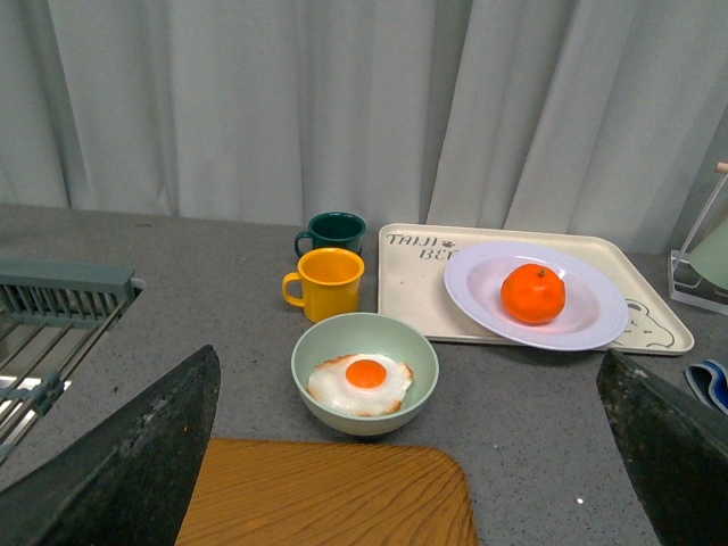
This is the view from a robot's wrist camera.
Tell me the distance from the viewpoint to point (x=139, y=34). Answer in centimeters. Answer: The depth is 61.0 centimeters.
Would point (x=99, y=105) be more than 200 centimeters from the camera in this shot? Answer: no
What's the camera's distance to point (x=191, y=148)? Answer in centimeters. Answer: About 68.6 centimeters from the camera.
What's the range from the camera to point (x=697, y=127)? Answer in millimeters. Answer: 613 millimeters from the camera.
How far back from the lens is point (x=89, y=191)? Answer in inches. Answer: That's 29.5 inches.
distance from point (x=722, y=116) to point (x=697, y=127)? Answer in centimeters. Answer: Somewhere around 4.0 centimeters.
